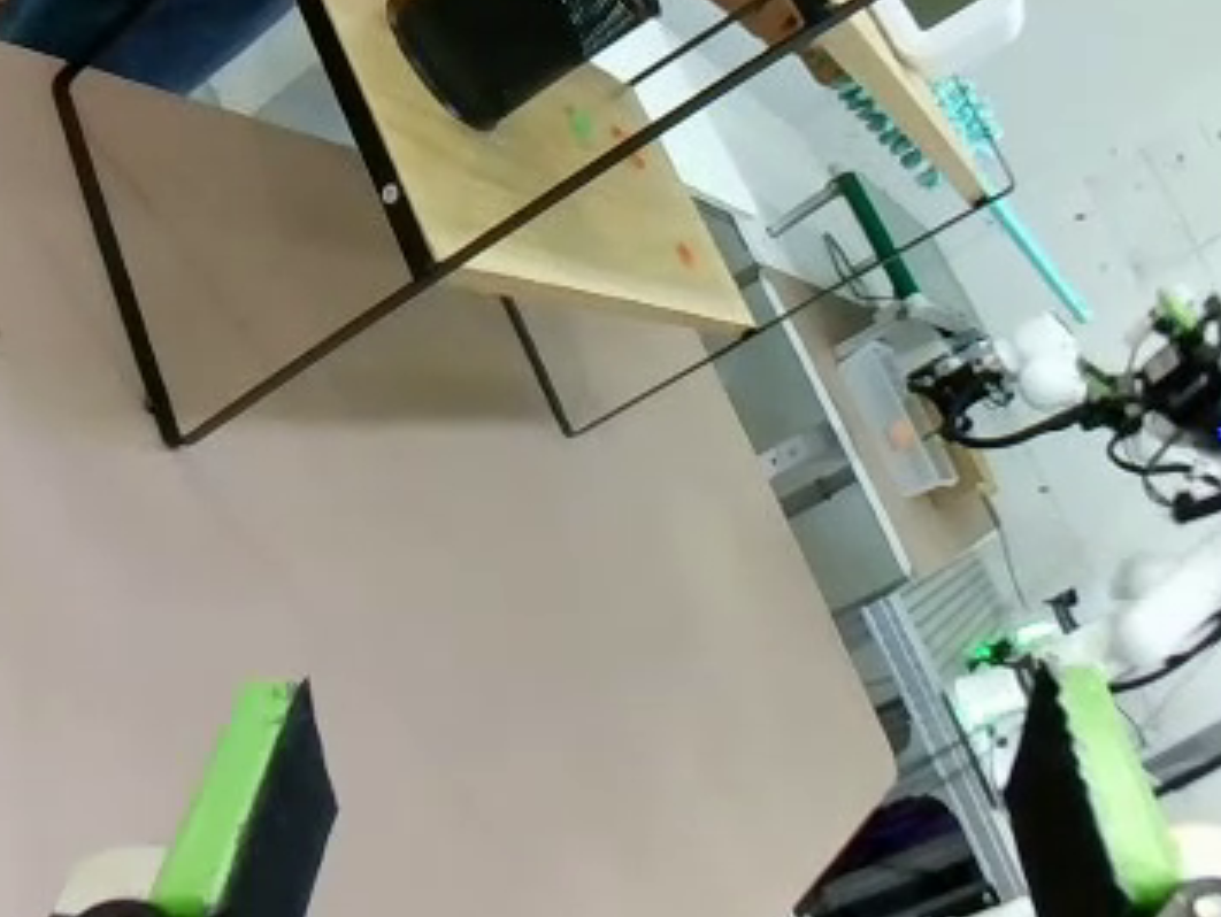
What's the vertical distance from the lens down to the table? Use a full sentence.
The camera is 36.6 cm above the table.
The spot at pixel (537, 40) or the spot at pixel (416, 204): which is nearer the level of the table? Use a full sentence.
Of the spot at pixel (537, 40) and the spot at pixel (416, 204), the spot at pixel (416, 204) is lower.
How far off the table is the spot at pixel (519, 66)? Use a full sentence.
The spot at pixel (519, 66) is 19.9 cm above the table.
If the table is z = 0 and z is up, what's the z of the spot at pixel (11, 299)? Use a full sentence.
Measured up from the table, the spot at pixel (11, 299) is at 0.0 cm.
